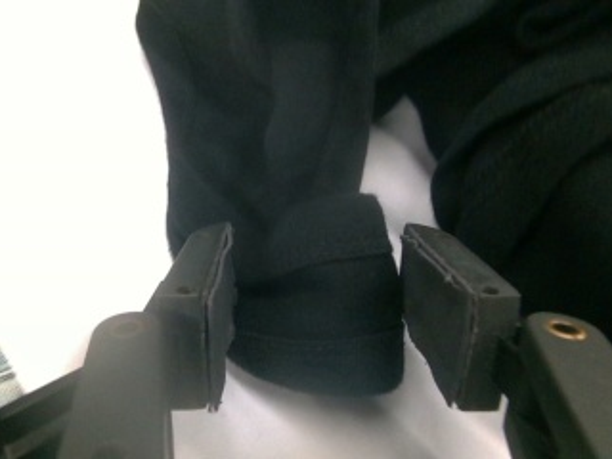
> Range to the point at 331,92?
Approximately 13.5 centimetres
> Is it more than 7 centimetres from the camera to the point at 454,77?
Yes
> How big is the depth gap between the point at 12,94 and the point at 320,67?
Approximately 2.4 centimetres
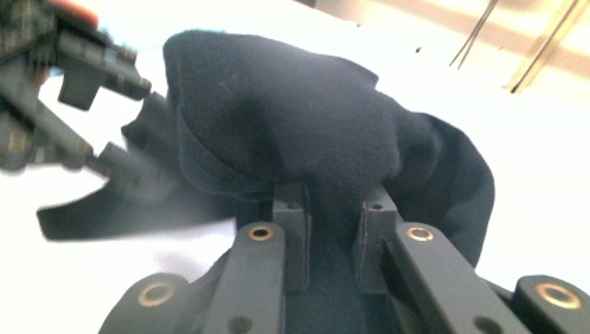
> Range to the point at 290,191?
Approximately 9.0 centimetres
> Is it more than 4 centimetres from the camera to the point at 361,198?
Yes
